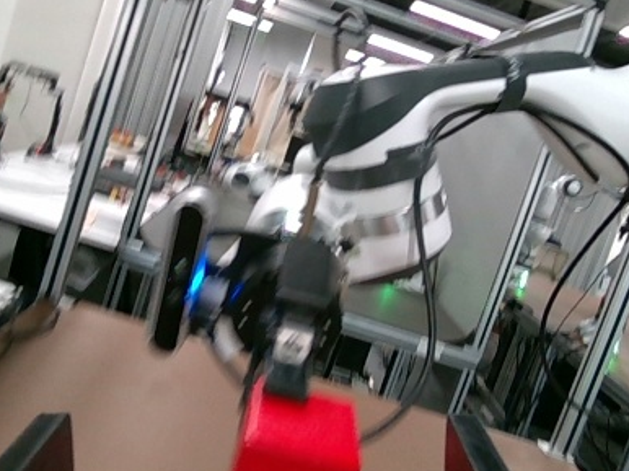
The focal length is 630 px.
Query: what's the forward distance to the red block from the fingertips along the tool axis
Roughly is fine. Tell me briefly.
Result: 18 cm.
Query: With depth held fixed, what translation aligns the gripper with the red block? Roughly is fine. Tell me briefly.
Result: 1 cm to the right and 11 cm down, roughly.
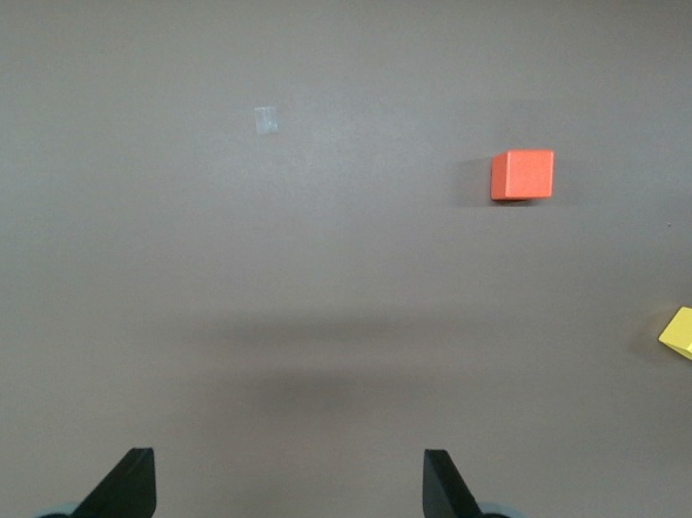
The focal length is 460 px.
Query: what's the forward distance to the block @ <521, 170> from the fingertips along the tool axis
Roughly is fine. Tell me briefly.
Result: 33 cm.
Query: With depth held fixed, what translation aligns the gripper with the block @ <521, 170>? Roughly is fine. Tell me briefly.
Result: 22 cm to the right and 16 cm up, roughly.
